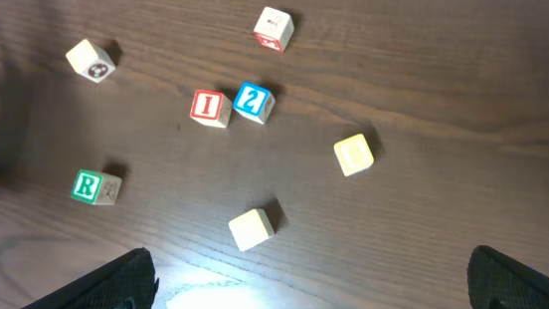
As seen in the frame, on which horizontal side of the fingertips is the red-and-white block at [211, 111]?
Answer: left
The red-and-white block at [211, 111] doesn't move. Which direction in the frame, up or down, does the cube at [274, 25] have to travel to reach it?
Answer: down
To line up sideways with the cube at [274, 25], should the gripper move to the left or to the right?
Answer: left
